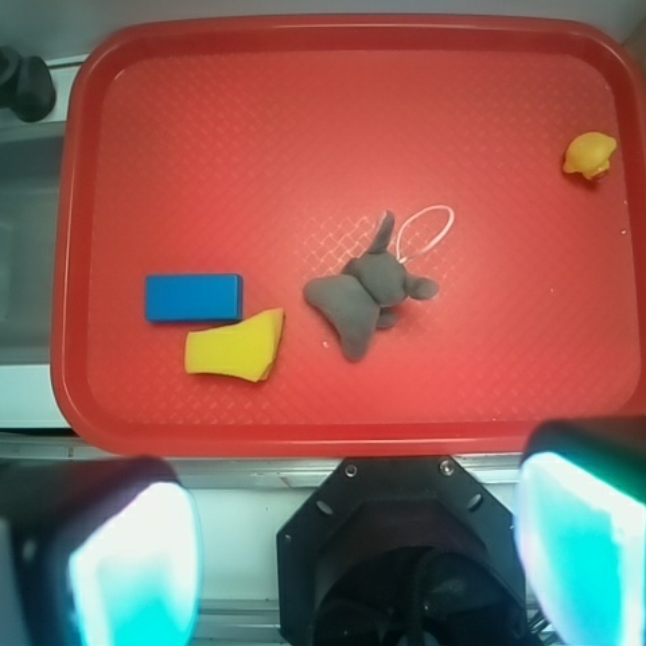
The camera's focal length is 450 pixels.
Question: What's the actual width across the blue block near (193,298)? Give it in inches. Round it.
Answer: The blue block near (193,298) has a width of 1 inch.

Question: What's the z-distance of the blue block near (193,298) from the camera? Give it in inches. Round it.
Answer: From the lens, the blue block near (193,298) is about 11 inches away.

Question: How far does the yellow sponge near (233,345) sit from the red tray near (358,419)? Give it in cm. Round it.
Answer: The Euclidean distance from the red tray near (358,419) to the yellow sponge near (233,345) measures 9 centimeters.

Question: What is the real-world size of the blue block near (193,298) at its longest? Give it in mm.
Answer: Measured along its longest side, the blue block near (193,298) is about 61 millimeters.

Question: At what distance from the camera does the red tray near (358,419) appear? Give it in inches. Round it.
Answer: In this image, the depth of the red tray near (358,419) is roughly 11 inches.

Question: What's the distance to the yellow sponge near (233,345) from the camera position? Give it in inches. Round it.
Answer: The distance between the lens and the yellow sponge near (233,345) is 10 inches.

